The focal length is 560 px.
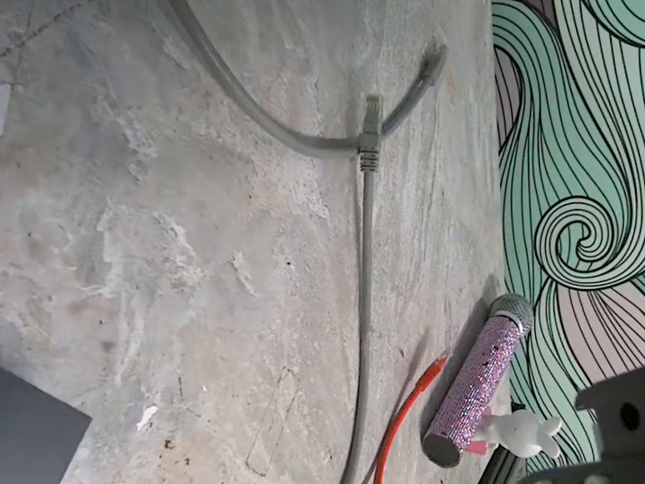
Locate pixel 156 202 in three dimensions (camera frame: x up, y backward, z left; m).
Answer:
(0.012, -0.243, 0.065)

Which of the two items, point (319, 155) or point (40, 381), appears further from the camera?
point (319, 155)

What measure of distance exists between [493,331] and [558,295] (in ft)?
0.769

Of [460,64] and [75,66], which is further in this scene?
[460,64]

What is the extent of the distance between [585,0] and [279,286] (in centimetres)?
54.2

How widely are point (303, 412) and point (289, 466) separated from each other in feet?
0.097

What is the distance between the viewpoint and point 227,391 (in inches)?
10.63

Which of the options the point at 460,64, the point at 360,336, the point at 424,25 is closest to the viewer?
the point at 360,336

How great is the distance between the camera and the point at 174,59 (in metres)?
0.257

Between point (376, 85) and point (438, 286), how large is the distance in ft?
0.575

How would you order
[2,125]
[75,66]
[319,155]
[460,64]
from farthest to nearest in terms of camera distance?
[460,64] > [319,155] > [75,66] > [2,125]

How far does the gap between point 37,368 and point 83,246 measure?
0.043 m

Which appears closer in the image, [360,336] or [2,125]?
[2,125]

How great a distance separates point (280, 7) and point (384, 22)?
0.394 ft

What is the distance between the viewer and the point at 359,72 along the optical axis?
386 millimetres

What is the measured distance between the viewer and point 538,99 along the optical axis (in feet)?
2.263

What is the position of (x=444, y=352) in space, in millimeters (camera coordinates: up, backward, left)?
(-97, -501, -114)

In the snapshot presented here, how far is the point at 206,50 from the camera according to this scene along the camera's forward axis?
0.866ft

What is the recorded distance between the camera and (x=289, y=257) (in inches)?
12.43

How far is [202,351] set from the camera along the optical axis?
258 millimetres

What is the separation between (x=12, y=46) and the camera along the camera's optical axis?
0.662 ft

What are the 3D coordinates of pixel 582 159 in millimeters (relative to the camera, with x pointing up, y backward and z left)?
(92, -674, -322)

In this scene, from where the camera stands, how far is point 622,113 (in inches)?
25.36
